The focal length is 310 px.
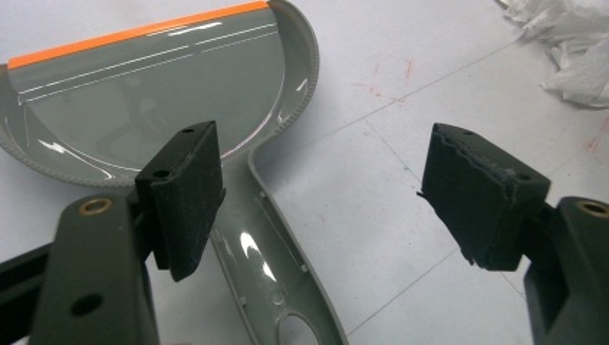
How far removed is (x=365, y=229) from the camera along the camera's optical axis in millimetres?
159

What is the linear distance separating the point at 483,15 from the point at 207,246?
287mm

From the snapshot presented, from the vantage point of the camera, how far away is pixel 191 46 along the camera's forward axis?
211mm

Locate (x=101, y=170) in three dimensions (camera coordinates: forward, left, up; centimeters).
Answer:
(16.1, 10.5, 0.1)

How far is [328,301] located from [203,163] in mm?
60

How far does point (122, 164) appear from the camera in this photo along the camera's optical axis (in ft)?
0.540

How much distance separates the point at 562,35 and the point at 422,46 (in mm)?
117

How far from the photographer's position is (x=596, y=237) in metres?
0.059

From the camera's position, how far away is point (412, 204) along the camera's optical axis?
169mm

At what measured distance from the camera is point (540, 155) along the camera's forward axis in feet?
0.636

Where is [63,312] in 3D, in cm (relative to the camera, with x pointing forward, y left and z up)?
(4.9, 3.8, -2.2)

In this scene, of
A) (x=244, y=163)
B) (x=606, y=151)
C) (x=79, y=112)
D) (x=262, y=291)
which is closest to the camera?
(x=262, y=291)

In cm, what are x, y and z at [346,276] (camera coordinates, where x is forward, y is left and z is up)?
(14.6, -2.1, -4.9)

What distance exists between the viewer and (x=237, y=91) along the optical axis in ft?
0.646

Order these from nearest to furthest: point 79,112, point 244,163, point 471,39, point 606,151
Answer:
point 244,163 < point 79,112 < point 606,151 < point 471,39

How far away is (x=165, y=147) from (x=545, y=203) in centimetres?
9.9

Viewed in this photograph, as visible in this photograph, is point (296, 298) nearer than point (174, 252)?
No

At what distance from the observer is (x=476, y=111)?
0.209 meters

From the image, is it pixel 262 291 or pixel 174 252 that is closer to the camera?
pixel 174 252

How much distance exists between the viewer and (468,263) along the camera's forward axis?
0.155m

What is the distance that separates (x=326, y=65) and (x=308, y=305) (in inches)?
6.51

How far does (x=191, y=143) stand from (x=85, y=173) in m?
0.100

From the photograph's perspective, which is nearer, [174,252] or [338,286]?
[174,252]
